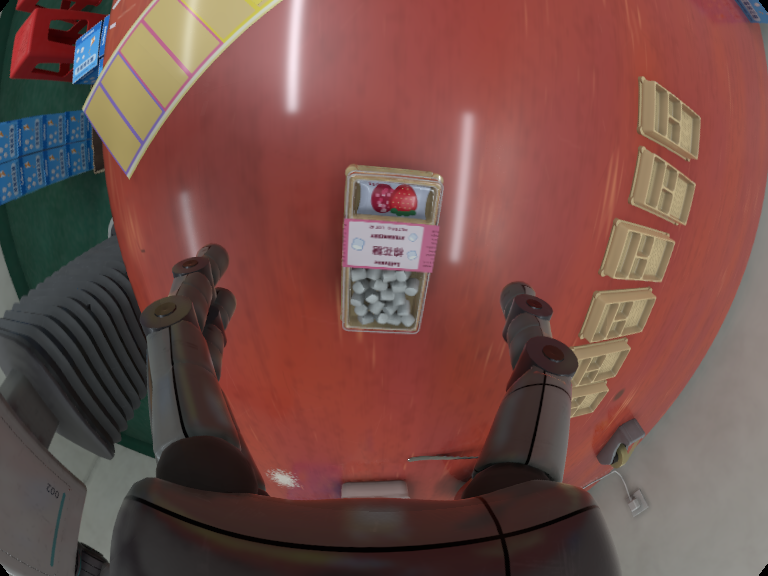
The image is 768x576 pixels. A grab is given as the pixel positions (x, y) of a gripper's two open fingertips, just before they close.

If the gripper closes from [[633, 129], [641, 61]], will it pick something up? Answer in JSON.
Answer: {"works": false, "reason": "slips"}

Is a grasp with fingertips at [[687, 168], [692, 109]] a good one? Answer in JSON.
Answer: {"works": false, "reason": "off_balance"}

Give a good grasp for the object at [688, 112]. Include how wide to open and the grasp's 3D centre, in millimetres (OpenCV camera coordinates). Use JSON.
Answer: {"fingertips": [[664, 155], [673, 92]], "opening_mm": 80, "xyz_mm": [302, -174, 152]}

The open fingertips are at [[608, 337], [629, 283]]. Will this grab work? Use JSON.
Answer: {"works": true}

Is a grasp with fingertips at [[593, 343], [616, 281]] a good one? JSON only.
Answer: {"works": true}

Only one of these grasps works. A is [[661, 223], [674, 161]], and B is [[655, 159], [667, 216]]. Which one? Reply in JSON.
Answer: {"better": "A", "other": "too_narrow"}

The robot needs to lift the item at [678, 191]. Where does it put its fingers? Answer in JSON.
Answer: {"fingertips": [[654, 221], [668, 157]]}

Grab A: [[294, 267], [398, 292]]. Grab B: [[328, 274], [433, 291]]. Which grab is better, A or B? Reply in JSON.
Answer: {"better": "B", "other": "finger_hits_object"}

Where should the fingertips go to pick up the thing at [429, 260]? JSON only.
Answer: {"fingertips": [[330, 244], [438, 252]]}

